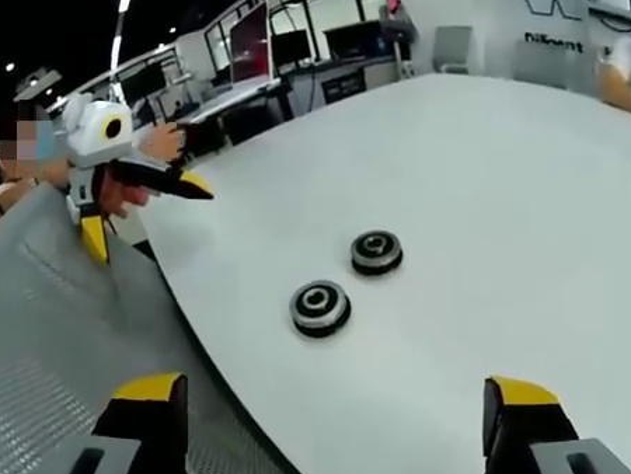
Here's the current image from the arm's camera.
| the table at pixel 236,212 range from camera | 39.3 cm |
| camera-to-pixel 103,140 distance | 24.4 cm |
| pixel 477,418-to-pixel 570,87 depth gap | 129.0 cm |
| Euclidean distance pixel 477,418 to the table at pixel 236,212 | 35.9 cm |
